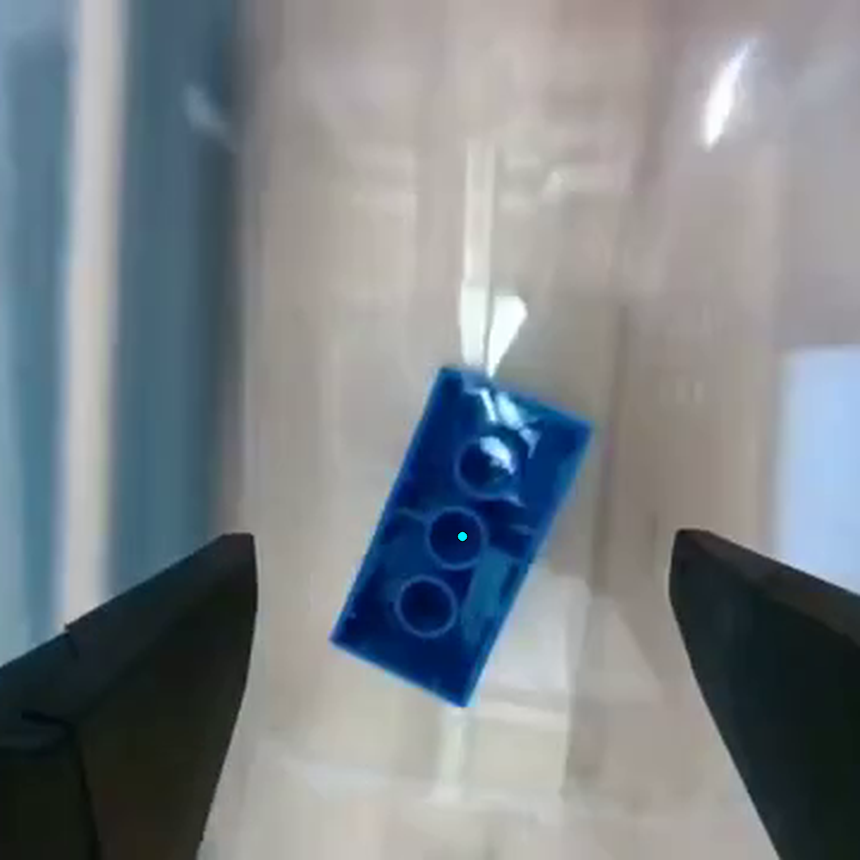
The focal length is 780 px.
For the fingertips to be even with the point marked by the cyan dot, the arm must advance 4.6 cm.
